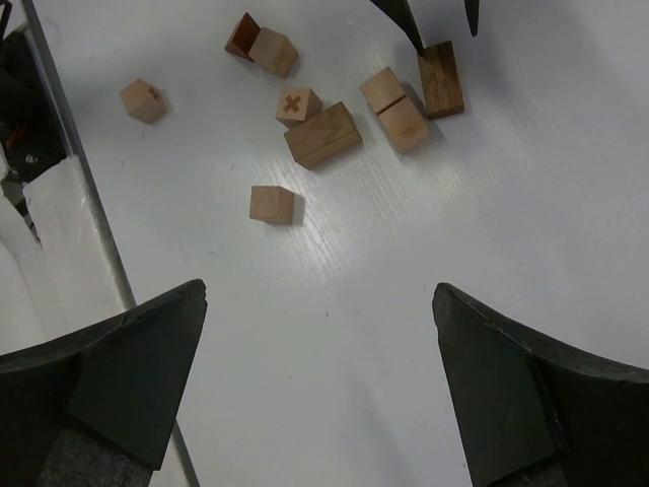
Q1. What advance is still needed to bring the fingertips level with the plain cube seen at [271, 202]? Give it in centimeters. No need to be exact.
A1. 17 centimeters

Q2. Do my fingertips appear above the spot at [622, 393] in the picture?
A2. yes

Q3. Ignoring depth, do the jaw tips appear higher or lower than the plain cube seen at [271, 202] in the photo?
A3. lower

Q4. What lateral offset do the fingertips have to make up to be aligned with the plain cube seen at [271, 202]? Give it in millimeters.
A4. 51 millimeters to the left

